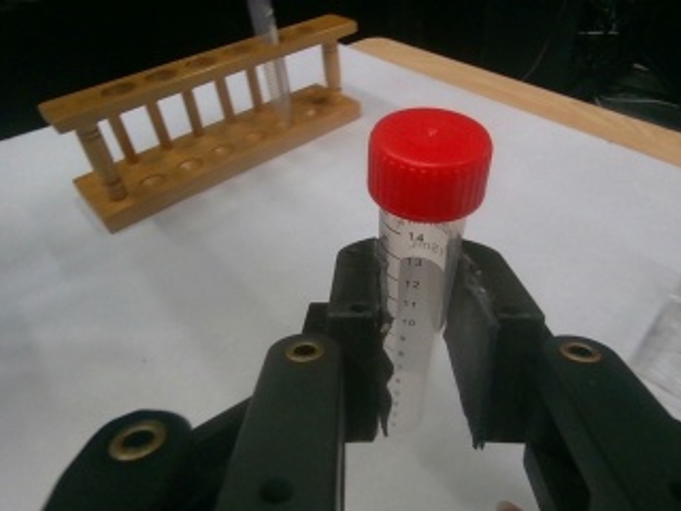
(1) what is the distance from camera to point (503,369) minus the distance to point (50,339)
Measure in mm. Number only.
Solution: -202
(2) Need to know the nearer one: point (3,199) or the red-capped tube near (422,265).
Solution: red-capped tube near (422,265)
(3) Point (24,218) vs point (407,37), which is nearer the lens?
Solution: point (24,218)
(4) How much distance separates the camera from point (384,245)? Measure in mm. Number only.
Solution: 75
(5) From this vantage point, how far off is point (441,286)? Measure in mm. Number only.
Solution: 78
